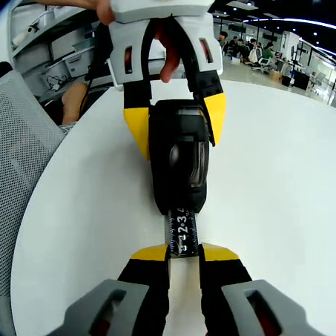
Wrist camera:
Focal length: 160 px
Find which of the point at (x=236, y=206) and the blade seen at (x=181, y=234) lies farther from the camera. That would be the point at (x=236, y=206).
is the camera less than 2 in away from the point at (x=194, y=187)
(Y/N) N
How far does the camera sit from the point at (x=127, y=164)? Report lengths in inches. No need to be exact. Its depth is about 8 in.
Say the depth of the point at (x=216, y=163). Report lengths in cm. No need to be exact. Estimated at 19 cm.
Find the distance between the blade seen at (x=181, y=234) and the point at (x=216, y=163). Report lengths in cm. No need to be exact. Roughly 10 cm.
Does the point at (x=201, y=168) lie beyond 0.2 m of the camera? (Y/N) N
